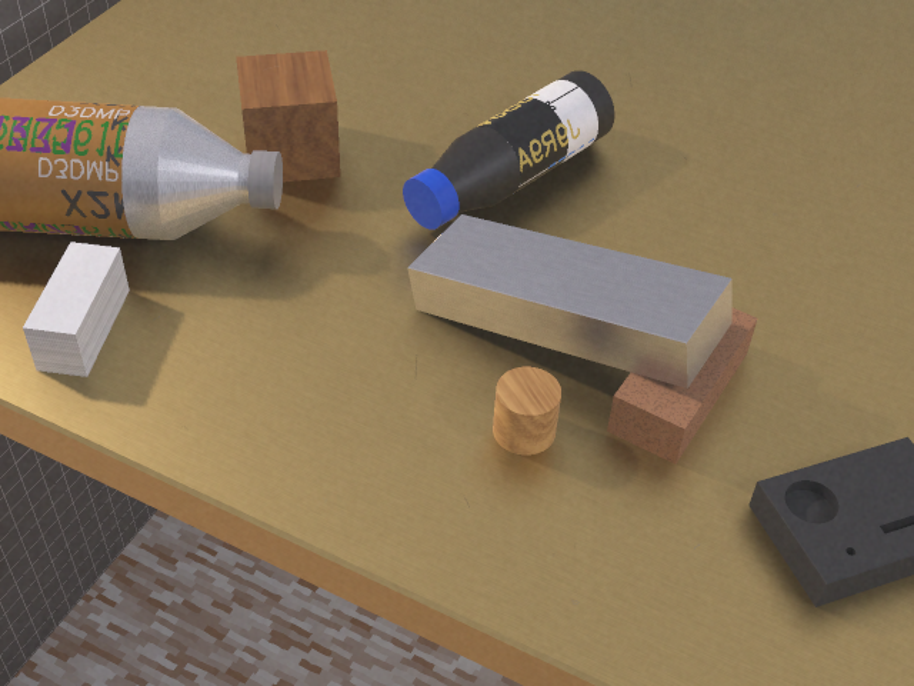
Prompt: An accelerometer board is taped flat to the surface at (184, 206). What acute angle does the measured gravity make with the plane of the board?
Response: 3°.

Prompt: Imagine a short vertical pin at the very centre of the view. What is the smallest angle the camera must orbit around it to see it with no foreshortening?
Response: 46°.

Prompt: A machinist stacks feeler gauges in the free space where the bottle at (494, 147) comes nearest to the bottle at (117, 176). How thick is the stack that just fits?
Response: 6.5cm.

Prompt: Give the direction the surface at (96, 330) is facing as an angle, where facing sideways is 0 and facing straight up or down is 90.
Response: 0°.

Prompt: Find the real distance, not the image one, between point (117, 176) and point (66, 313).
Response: 7.8cm.

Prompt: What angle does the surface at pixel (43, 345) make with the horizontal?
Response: 90°.

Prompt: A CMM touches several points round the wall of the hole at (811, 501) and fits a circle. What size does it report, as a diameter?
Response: 2.3cm.

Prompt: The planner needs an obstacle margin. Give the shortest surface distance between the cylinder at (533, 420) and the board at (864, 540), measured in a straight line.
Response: 9.2cm.

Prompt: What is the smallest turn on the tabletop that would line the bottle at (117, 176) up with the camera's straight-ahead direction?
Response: 89°.

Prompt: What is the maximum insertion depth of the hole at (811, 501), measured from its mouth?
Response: 0.7cm.

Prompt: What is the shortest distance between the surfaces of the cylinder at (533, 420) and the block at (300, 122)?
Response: 19.6cm.

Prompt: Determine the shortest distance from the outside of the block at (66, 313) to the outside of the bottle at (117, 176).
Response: 1.7cm.

